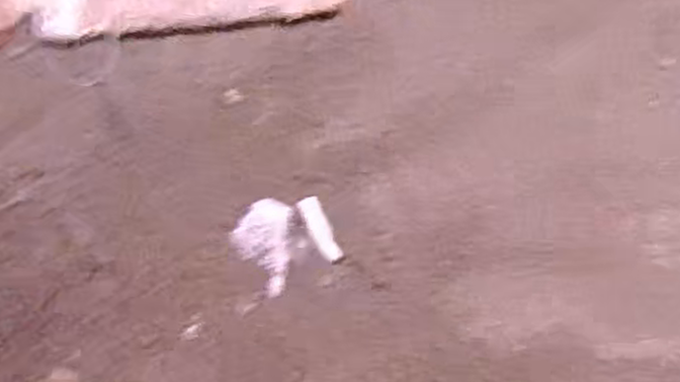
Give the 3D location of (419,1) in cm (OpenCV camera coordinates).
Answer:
(5.4, -12.7, 51.8)

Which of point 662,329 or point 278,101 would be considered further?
point 278,101

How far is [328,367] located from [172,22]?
10.36 inches

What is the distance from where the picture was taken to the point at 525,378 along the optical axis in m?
0.470

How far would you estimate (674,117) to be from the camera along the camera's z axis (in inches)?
18.14

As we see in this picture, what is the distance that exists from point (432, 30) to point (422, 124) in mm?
64

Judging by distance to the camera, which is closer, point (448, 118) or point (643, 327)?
point (643, 327)

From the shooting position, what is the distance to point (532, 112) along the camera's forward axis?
1.614ft

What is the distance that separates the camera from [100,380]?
1.598 feet

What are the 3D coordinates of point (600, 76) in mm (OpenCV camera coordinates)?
(167, -74, 481)

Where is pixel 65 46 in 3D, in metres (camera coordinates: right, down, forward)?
(-0.189, -0.100, 0.568)

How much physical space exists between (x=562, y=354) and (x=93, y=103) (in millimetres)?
357

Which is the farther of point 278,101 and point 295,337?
point 278,101

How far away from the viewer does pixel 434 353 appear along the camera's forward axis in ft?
1.569

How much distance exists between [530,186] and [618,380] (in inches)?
5.31

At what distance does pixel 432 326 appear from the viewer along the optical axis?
482mm

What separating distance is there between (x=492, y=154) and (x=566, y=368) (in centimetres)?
14.6

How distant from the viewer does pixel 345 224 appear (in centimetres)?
49.5

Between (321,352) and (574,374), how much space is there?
15.9cm

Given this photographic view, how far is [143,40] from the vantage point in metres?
0.556

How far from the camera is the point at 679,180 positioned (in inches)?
18.00
